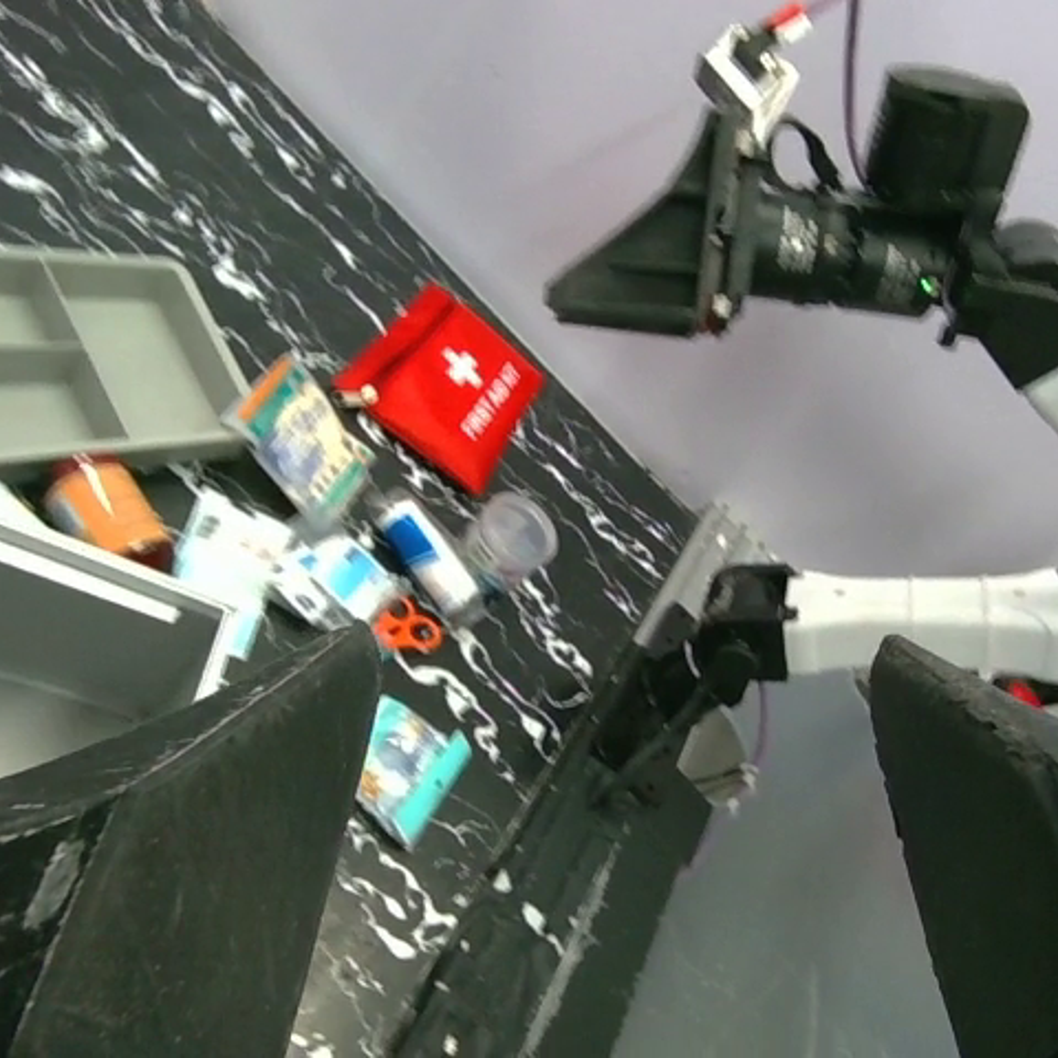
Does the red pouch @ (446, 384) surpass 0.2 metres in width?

Nope

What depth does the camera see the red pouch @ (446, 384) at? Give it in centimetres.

70.5 centimetres

